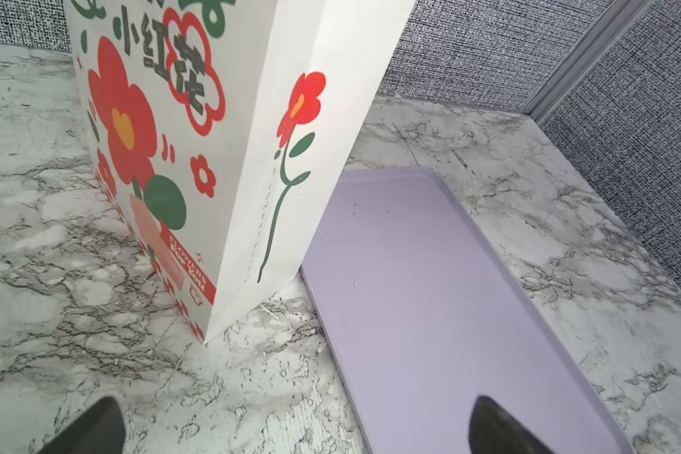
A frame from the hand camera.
[INFO] the white paper bag near (236,27) forward distance from tips along the approach axis: 8.5 centimetres
[INFO] the lavender tray near (437,330) forward distance from tips along the approach axis: 21.8 centimetres
[INFO] TCP correction for the white paper bag near (236,27): left by 1.9 centimetres, then up by 8.7 centimetres
[INFO] required lateral move for the lavender tray near (437,330): right
